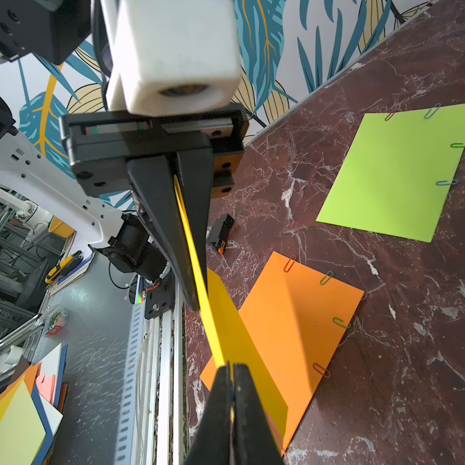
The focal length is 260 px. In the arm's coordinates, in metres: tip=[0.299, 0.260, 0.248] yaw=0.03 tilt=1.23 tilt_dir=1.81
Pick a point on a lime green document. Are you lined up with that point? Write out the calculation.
Lime green document: at (385, 196)
Where the gripper would land if it went straight down: (358, 434)
Error right in the picture ≈ 0.110 m
Error up in the picture ≈ 0.247 m
Picture right, in the arm's axes = (cos(yaw), sin(yaw)) = (cos(0.03), sin(0.03)) = (1.000, 0.030)
Picture up, in the arm's axes = (-sin(yaw), cos(yaw)) = (-0.030, 1.000)
Move = error right × picture right + error up × picture up = 0.110 × (1.000, 0.030) + 0.247 × (-0.030, 1.000) = (0.103, 0.250) m
Target = tip + move = (0.299, 0.260) + (0.103, 0.250) = (0.402, 0.510) m
Length of the move = √(0.103² + 0.250²) = 0.270 m
Lined up (within 0.02 m)? 0.270 ≥ 0.02, so no
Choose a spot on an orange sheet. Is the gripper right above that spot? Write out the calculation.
Orange sheet: at (289, 309)
Where the gripper would land if it went straight down: (358, 434)
Error right in the picture ≈ -0.051 m
Error up in the picture ≈ 0.133 m
Picture right, in the arm's axes = (cos(yaw), sin(yaw)) = (cos(0.03), sin(0.03)) = (1.000, 0.030)
Picture up, in the arm's axes = (-sin(yaw), cos(yaw)) = (-0.030, 1.000)
Move = error right × picture right + error up × picture up = -0.051 × (1.000, 0.030) + 0.133 × (-0.030, 1.000) = (-0.055, 0.131) m
Target = tip + move = (0.299, 0.260) + (-0.055, 0.131) = (0.244, 0.391) m
Length of the move = √((-0.055)² + 0.131²) = 0.142 m
Lined up (within 0.02 m)? 0.142 ≥ 0.02, so no
